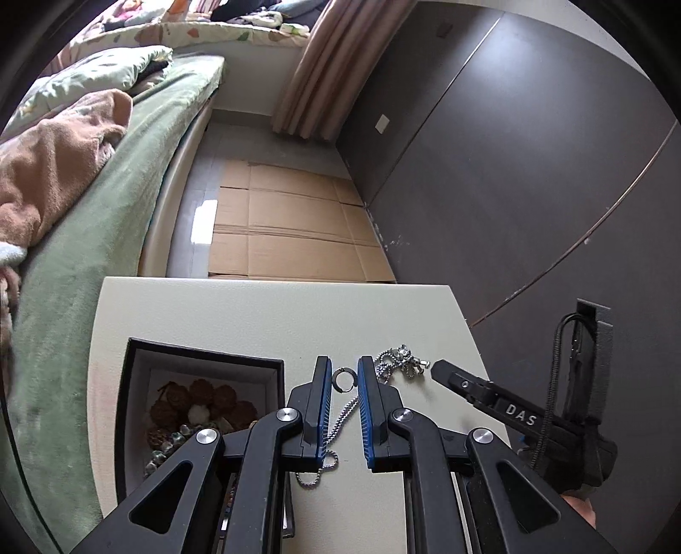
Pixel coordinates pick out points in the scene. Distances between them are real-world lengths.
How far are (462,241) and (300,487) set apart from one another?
761 mm

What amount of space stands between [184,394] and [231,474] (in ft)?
0.354

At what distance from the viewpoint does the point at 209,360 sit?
146 mm

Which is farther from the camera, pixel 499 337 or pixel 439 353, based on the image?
pixel 499 337

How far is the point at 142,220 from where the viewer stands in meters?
0.300

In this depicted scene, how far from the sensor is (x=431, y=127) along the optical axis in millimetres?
799

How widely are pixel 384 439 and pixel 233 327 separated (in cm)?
17.8

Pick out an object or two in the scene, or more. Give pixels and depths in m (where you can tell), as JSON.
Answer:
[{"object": "small silver ring", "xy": [344, 379]}, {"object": "pale cream textured desk", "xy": [264, 315], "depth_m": 0.231}]

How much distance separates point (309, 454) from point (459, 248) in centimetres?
79.3

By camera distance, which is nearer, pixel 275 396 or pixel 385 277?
pixel 275 396

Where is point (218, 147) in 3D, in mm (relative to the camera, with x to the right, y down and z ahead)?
(-617, -745, 1048)

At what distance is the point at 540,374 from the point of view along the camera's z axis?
19.28 inches

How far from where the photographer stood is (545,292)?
494 millimetres

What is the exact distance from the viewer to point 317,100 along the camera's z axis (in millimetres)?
1115

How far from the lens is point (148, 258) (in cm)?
37.7

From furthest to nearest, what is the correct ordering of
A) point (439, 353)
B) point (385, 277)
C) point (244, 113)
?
point (244, 113), point (385, 277), point (439, 353)

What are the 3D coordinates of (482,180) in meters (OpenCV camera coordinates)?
(0.415, -0.346, 0.643)

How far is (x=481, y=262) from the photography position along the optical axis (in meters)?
0.668
